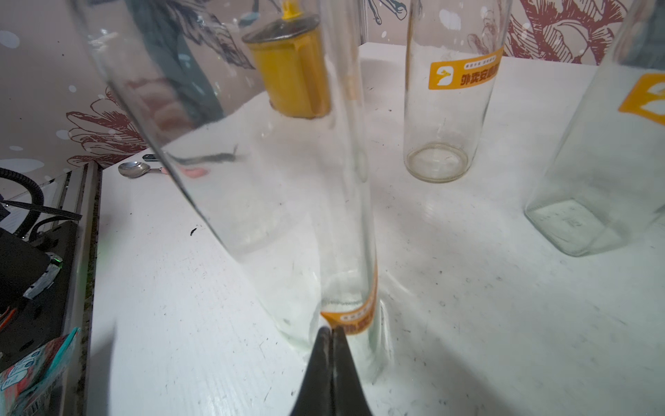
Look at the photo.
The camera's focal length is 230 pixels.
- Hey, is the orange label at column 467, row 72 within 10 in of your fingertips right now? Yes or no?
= Yes.
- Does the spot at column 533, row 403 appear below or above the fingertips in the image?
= Below.
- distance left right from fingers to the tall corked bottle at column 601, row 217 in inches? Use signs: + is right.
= 8.7
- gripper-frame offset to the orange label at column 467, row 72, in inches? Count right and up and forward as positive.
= (4.1, 3.6, 5.5)
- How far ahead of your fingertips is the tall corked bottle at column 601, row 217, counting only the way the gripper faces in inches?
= 4.2
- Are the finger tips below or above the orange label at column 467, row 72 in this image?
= Below.
